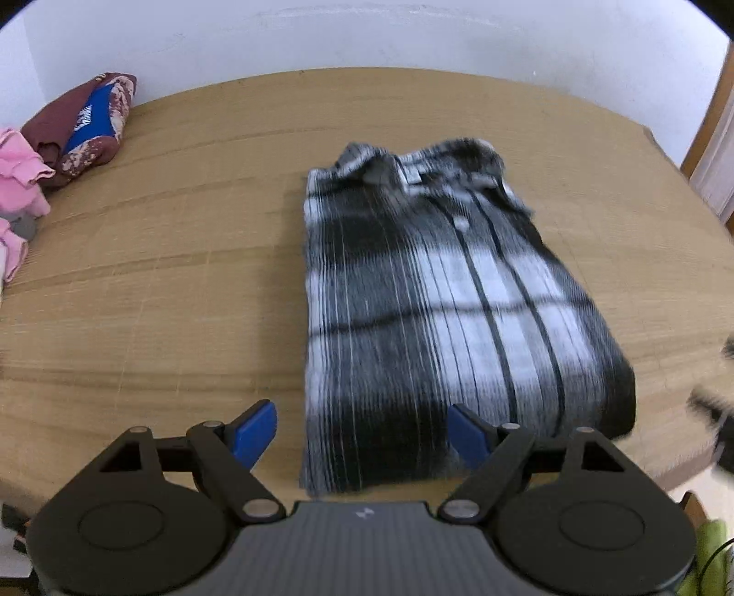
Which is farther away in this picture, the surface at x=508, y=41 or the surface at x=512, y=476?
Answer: the surface at x=508, y=41
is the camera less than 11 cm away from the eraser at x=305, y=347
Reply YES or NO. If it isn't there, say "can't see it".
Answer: can't see it
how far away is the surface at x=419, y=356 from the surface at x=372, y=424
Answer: 4.4 cm
